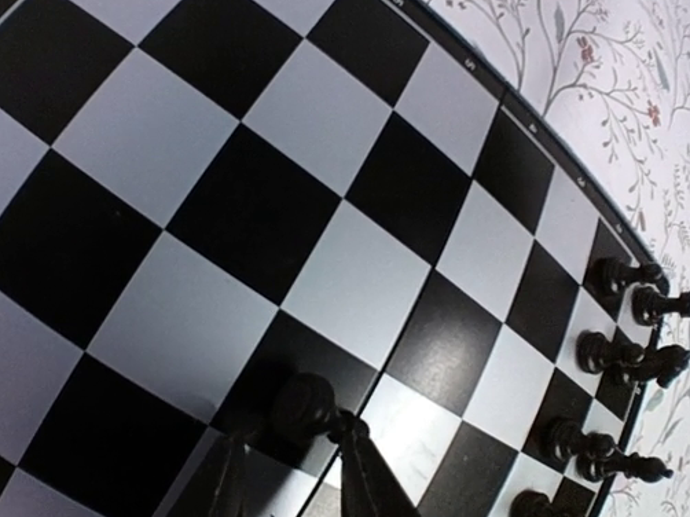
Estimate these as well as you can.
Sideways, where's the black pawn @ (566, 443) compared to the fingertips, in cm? right by 9.1 centimetres
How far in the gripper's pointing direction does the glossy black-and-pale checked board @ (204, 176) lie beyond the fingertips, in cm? ~3.6 centimetres
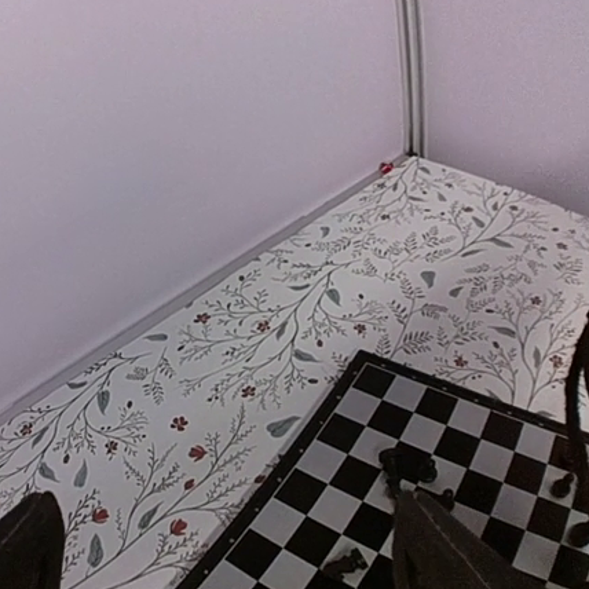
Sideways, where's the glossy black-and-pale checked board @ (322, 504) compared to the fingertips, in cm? right by 7.3 centimetres
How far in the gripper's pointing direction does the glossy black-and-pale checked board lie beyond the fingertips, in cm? ~16.3 centimetres
